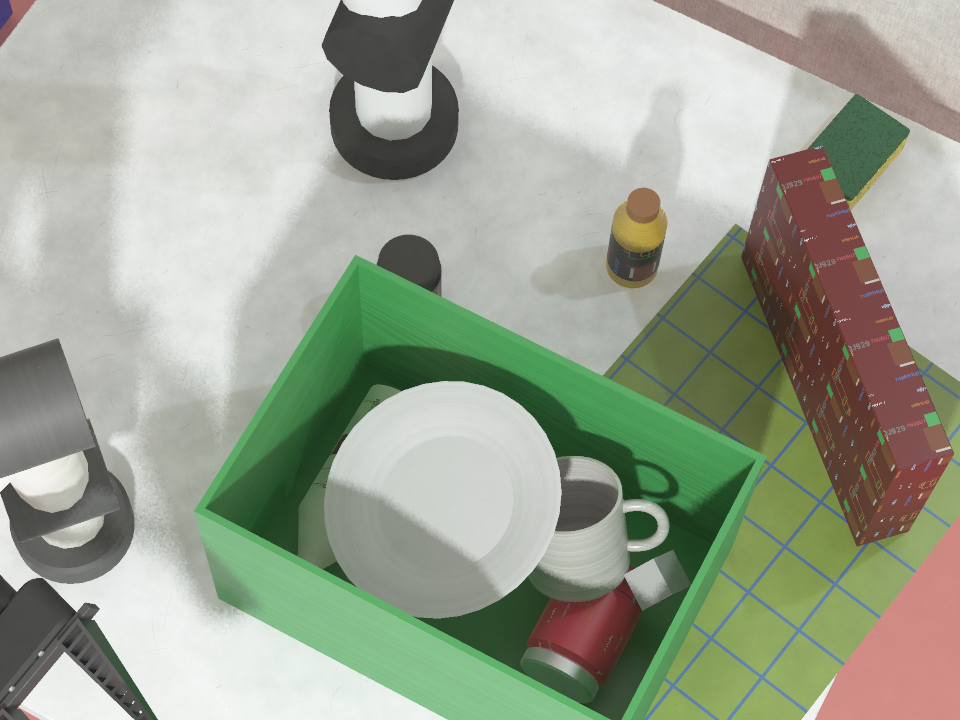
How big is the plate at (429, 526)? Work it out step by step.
Real size: about 19.8 cm
Edge pixels: (390, 604), (497, 391)
Size in pixels = sqrt((497 - 390)^2 + (604 - 391)^2) = 238 px
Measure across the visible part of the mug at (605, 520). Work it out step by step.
Real size: about 10.8 cm
Edge pixels: (587, 600), (616, 476)
Size in pixels = sqrt((616 - 587)^2 + (600 - 476)^2) = 127 px
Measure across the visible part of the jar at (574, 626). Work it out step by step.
Real size: about 7.4 cm
Edge pixels: (544, 610), (621, 651)
Size in pixels = sqrt((621 - 544)^2 + (651 - 610)^2) = 87 px
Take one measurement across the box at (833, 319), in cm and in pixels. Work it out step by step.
Real size: about 34.4 cm
Edge pixels: (769, 159), (914, 521)
Size in pixels = sqrt((914 - 769)^2 + (521 - 159)^2) = 390 px
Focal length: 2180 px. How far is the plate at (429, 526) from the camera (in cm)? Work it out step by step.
Distance from the camera = focal length * real size / size in pixels = 2180 * 19.8 / 238 = 181.4 cm
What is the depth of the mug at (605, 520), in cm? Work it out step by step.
Distance from the camera = focal length * real size / size in pixels = 2180 * 10.8 / 127 = 185.4 cm
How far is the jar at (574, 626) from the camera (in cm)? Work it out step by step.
Distance from the camera = focal length * real size / size in pixels = 2180 * 7.4 / 87 = 185.4 cm
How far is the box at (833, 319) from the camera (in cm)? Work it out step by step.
Distance from the camera = focal length * real size / size in pixels = 2180 * 34.4 / 390 = 192.3 cm
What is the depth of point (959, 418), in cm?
201.6
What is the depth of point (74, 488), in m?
1.761
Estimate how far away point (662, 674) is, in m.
1.822
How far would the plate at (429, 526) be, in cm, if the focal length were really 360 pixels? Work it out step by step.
Distance from the camera = focal length * real size / size in pixels = 360 * 19.8 / 238 = 29.9 cm
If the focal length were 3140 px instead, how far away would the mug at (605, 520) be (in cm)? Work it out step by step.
Distance from the camera = focal length * real size / size in pixels = 3140 * 10.8 / 127 = 267.0 cm
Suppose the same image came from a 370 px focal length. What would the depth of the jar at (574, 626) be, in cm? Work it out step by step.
Distance from the camera = focal length * real size / size in pixels = 370 * 7.4 / 87 = 31.5 cm
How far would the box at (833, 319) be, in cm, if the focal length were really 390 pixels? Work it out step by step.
Distance from the camera = focal length * real size / size in pixels = 390 * 34.4 / 390 = 34.4 cm
